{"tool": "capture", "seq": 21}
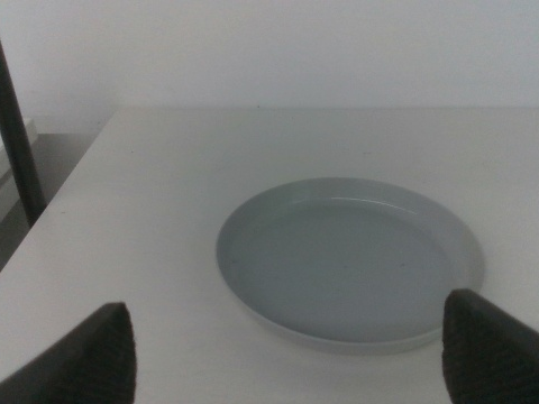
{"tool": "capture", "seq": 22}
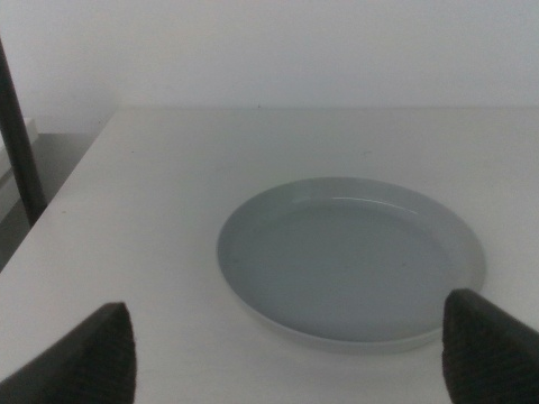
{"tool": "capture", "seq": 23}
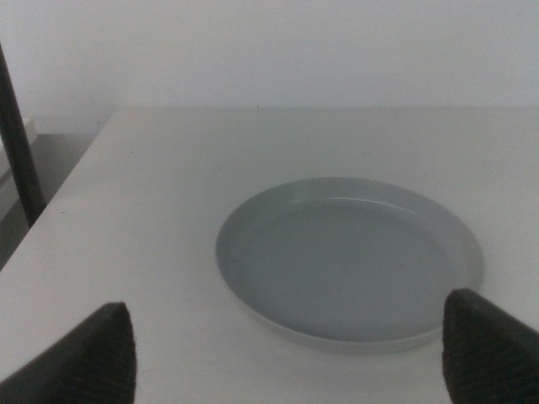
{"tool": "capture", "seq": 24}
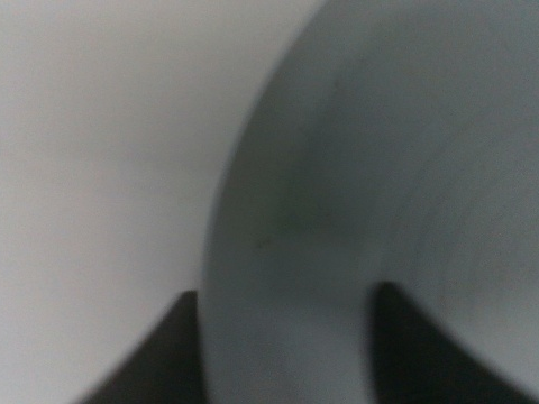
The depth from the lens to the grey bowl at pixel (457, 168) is 12 centimetres.
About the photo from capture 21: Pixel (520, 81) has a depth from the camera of 61 centimetres.
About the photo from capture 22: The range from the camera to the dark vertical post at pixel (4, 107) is 39 centimetres.
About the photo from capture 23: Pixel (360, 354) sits 30 centimetres from the camera.
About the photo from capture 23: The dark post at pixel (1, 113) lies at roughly 39 centimetres from the camera.
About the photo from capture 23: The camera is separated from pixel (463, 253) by 37 centimetres.
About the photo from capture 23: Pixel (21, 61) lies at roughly 62 centimetres from the camera.
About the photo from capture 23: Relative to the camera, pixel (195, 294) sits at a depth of 35 centimetres.
